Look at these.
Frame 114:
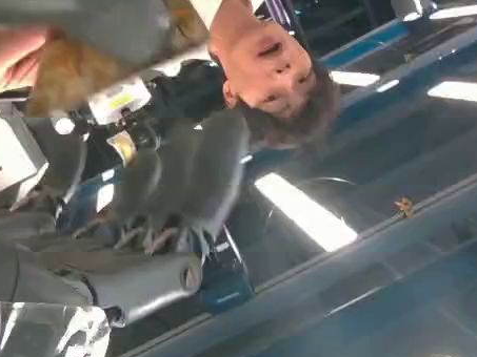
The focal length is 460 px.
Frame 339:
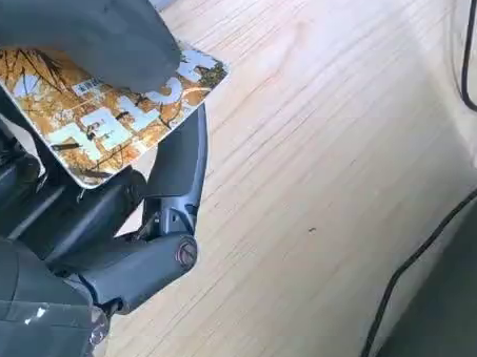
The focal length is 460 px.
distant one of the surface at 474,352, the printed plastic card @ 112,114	The surface at 474,352.
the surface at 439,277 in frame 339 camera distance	1.2 ft.
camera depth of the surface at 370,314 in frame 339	1.1 ft.
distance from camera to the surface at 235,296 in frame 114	6.5 ft.
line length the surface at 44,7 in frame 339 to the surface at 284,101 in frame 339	0.7 ft.
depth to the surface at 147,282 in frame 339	0.4 ft.
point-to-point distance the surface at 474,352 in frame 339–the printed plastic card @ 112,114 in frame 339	0.9 ft.
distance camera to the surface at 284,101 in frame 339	1.0 ft.
